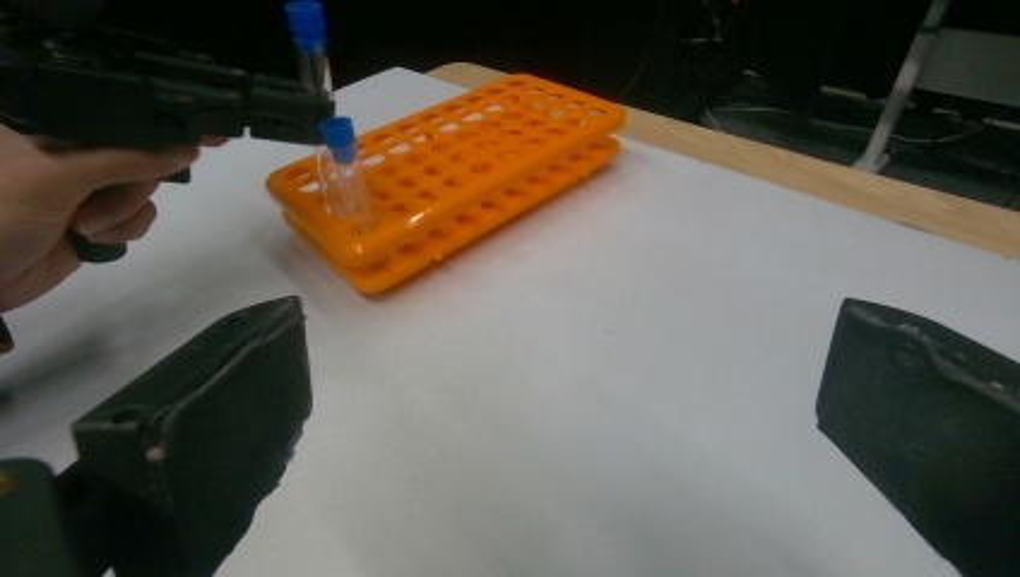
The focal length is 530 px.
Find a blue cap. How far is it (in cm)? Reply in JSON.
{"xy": [335, 126], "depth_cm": 25.7}
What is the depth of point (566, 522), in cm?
21.6
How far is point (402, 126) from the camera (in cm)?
39.8
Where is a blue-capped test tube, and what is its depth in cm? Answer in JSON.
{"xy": [342, 176], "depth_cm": 27.3}
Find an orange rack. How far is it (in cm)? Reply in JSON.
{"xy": [482, 155], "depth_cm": 35.5}
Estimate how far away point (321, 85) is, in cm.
26.0
